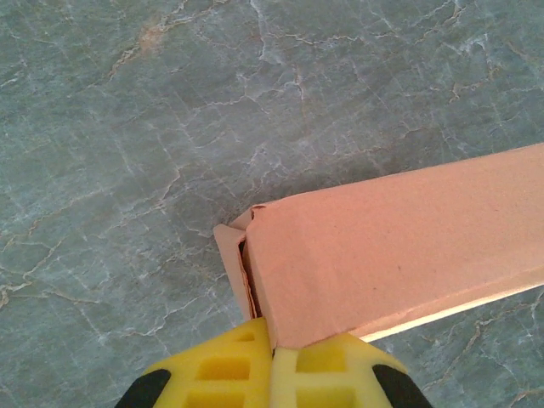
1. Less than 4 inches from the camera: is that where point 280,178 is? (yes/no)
no
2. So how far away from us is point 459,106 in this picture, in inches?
roughly 8.8 inches
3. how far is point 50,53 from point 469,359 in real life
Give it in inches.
roughly 12.5 inches
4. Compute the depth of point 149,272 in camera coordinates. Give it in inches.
roughly 7.2 inches
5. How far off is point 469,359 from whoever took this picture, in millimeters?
roughly 230 millimeters
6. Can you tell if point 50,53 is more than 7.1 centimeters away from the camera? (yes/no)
yes
